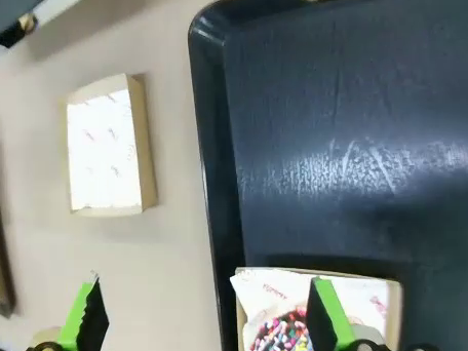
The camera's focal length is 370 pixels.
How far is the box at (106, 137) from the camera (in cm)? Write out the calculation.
Real size ≈ 15.0 cm
Edges: (101, 80), (114, 215)
Size in the image = √((114 − 101)² + (215 − 80)²) = 136 px
Depth = focal length × real size / size in the image = 370 × 15.0 / 136 = 40.8 cm
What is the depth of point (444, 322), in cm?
23.0
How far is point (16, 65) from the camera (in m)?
0.547
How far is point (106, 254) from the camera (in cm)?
45.3
